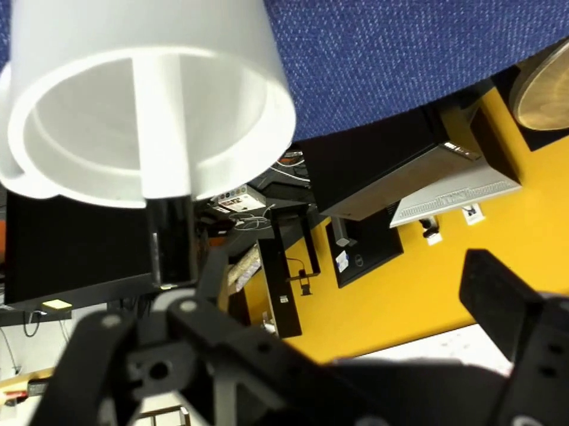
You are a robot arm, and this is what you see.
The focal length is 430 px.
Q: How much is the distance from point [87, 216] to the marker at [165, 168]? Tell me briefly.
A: Straight line: 152.3cm.
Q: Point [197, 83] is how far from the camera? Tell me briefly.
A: Somewhere near 16.5cm.
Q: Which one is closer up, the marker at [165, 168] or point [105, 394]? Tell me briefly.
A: It's point [105, 394].
